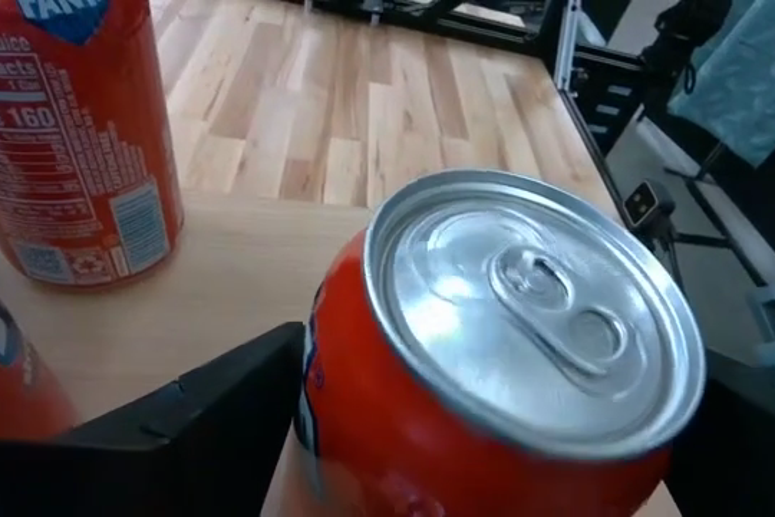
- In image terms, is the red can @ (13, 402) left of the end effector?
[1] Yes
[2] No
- [1]
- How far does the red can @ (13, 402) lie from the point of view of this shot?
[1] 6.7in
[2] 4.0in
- [2]
